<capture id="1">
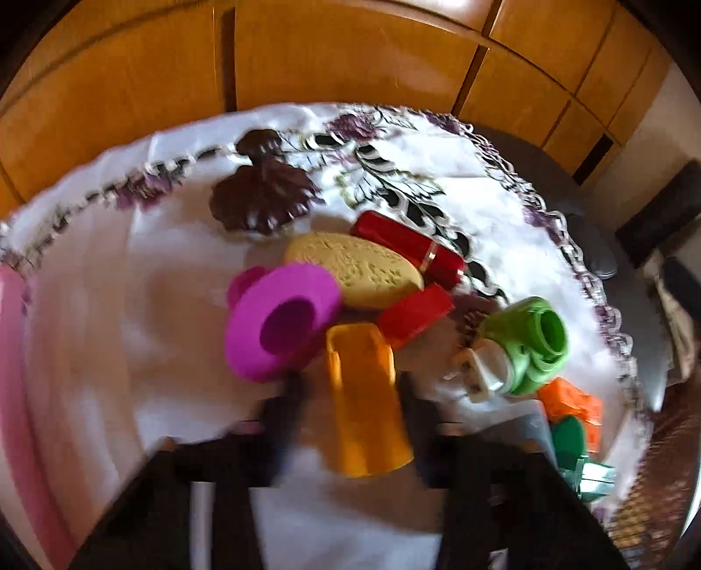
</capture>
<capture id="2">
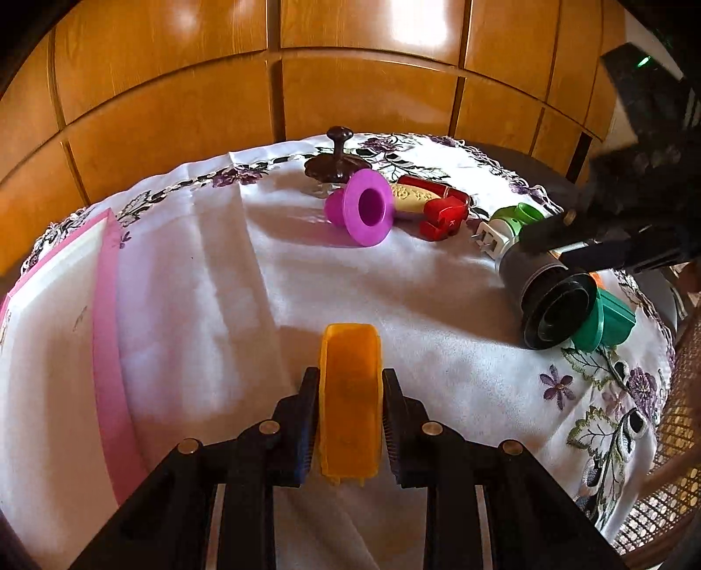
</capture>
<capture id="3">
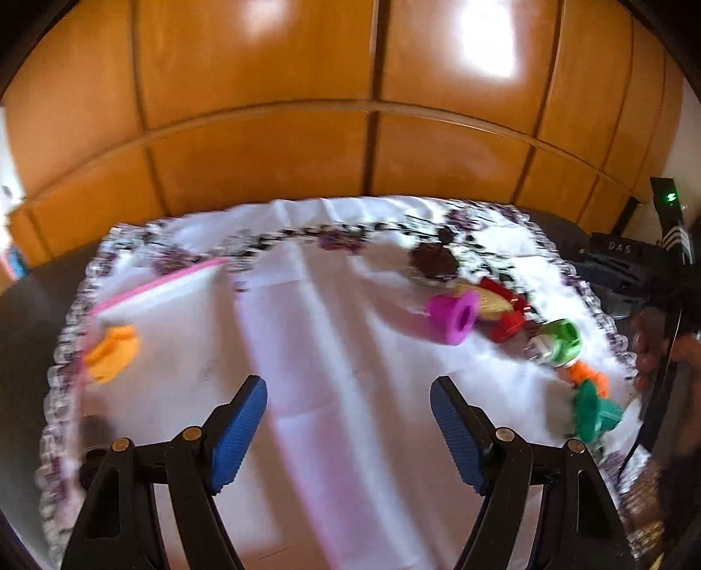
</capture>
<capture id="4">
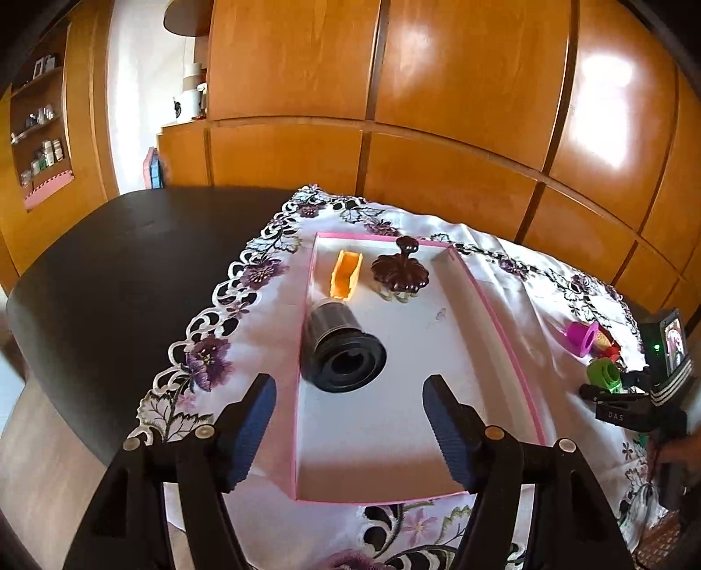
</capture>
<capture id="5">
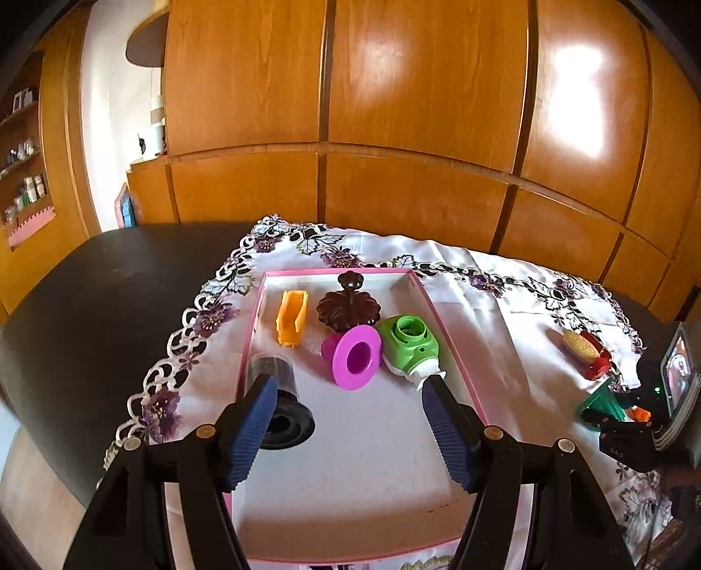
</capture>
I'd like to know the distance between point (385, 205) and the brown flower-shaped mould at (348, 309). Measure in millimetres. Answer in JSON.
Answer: {"value_mm": 324}
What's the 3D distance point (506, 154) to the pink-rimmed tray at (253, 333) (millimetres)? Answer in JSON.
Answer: {"value_mm": 527}
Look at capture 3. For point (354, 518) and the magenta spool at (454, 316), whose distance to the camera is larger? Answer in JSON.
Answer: {"value": "magenta spool at (454, 316)"}
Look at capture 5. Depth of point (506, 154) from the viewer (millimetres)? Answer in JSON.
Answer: {"value_mm": 392}
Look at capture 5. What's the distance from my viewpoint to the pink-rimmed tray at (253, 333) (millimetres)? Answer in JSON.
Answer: {"value_mm": 255}
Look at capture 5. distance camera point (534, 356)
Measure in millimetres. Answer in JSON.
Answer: {"value_mm": 279}
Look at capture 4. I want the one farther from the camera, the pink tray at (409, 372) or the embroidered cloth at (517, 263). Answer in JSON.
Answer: {"value": "embroidered cloth"}
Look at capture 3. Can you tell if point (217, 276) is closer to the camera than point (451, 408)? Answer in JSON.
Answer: {"value": false}
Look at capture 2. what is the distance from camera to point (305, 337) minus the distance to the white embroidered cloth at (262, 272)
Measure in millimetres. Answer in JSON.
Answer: {"value_mm": -29}
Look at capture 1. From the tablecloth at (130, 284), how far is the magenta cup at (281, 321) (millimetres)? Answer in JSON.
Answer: {"value_mm": 107}
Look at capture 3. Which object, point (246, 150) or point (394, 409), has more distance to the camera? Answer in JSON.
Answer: {"value": "point (246, 150)"}
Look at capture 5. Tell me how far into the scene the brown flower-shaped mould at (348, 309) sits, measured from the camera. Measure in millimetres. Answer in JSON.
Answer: {"value_mm": 261}
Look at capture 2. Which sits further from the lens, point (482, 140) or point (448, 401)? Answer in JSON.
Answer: {"value": "point (482, 140)"}
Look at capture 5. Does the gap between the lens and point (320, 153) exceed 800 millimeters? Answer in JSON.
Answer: {"value": false}
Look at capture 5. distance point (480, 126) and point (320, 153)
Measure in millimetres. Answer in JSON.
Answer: {"value_mm": 309}
